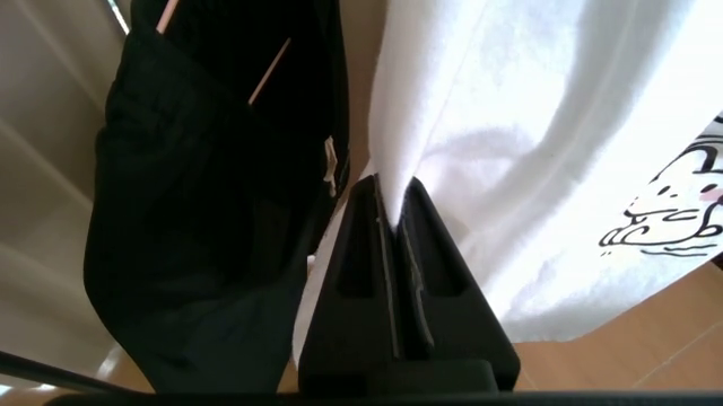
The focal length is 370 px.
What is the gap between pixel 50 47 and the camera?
429mm

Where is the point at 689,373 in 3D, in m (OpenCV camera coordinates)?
(0.970, 0.500, 1.056)

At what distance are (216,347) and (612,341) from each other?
1.239 meters

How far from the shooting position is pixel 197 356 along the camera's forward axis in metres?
0.342

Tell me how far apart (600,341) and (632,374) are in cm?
11.2

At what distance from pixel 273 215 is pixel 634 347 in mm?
1283

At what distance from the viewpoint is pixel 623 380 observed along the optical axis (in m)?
1.054

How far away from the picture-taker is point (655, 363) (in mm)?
1076

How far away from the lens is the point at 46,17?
1.336 ft

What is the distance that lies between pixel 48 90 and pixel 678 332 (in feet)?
5.358

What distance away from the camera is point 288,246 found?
337mm

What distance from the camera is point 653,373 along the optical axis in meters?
1.061

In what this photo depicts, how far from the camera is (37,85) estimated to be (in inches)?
17.82

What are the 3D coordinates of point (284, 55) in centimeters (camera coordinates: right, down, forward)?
(-7.0, -14.2, 35.4)

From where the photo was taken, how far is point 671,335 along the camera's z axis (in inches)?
44.05

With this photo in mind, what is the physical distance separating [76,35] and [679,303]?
1.650 metres

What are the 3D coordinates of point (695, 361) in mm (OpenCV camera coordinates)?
(1004, 472, 1075)
